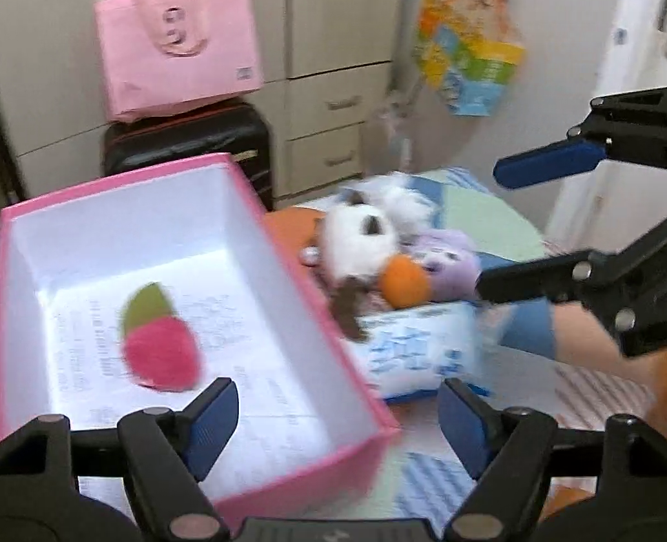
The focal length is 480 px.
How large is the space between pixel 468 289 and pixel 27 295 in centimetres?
38.2

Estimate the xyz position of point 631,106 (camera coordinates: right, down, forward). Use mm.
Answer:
(151, -84, 200)

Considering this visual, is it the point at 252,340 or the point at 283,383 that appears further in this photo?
the point at 252,340

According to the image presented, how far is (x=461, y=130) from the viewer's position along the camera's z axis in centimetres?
119.2

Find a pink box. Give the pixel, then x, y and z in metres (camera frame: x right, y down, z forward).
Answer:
[308,474], at (-0.012, 0.096, 0.215)

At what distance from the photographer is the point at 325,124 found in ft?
4.444

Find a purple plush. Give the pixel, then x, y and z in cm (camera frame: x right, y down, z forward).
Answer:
(447, 261), at (10.2, -0.9, 42.3)

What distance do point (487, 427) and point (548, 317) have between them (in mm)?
378

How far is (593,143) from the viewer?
20.6cm

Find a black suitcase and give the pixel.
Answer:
[192, 148]

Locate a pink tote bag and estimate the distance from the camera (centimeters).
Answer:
[179,45], 85.9 centimeters

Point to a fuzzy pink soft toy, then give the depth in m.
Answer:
[163,355], 0.341 m

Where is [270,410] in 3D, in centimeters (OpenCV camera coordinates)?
(-4.7, 10.5, 35.1)

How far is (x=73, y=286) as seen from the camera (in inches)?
16.41

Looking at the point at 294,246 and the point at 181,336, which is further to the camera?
the point at 294,246

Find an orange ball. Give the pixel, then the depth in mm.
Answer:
[405,277], 393 mm

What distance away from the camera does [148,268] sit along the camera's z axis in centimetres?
44.7

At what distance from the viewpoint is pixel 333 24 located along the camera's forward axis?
114.3cm

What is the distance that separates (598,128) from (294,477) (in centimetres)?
22.3

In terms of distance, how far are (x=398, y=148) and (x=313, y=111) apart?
0.874 ft

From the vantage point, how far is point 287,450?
1.064ft

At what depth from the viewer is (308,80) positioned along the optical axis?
1.226m
